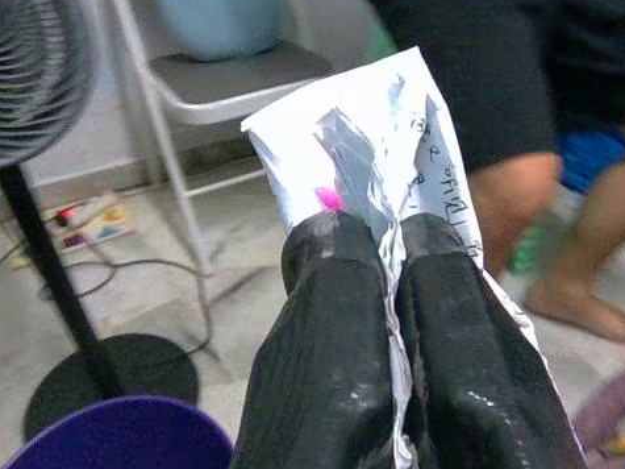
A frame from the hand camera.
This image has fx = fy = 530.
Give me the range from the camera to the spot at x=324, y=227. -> ~9.0 centimeters
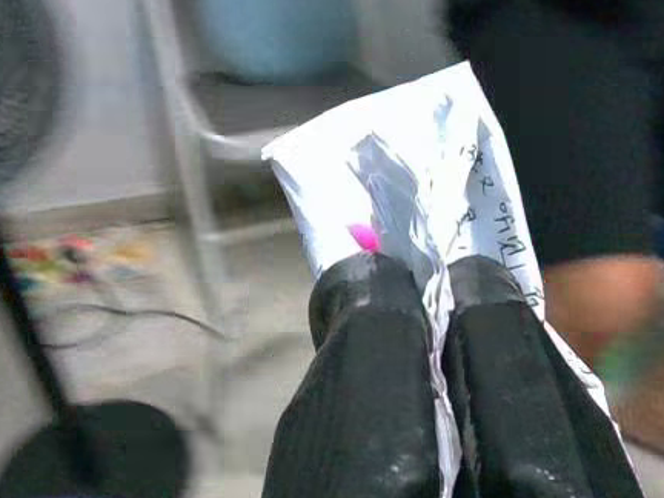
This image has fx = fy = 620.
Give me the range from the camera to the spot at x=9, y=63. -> ~52.8 centimeters
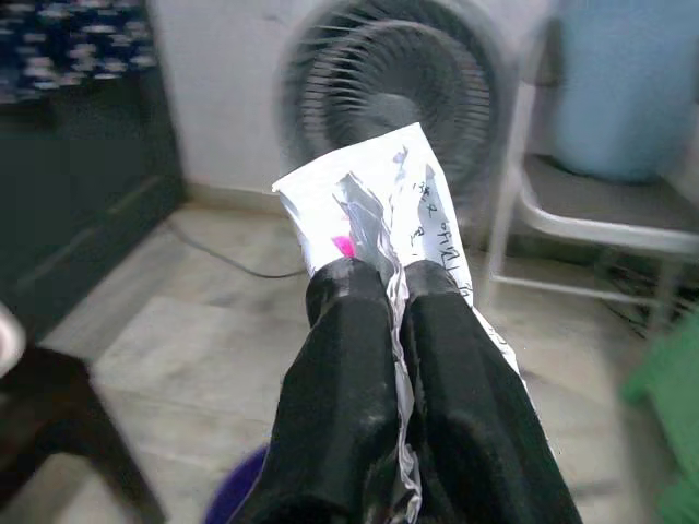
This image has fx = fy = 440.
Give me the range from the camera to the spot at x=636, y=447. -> ~85.4 centimeters
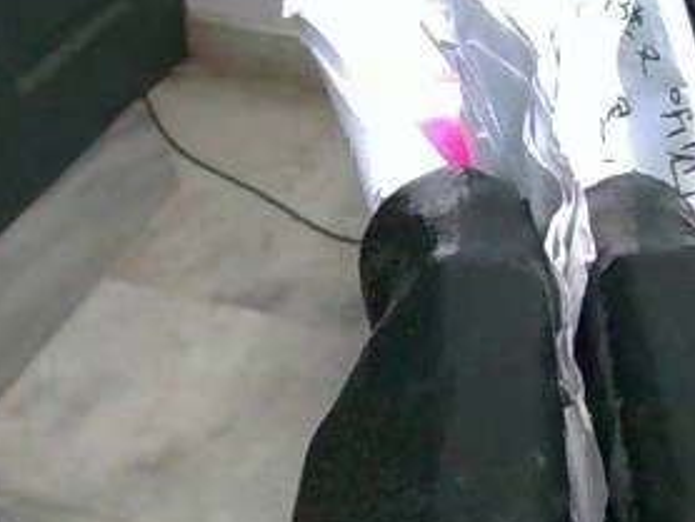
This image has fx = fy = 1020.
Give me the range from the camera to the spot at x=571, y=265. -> ~8.6 centimeters
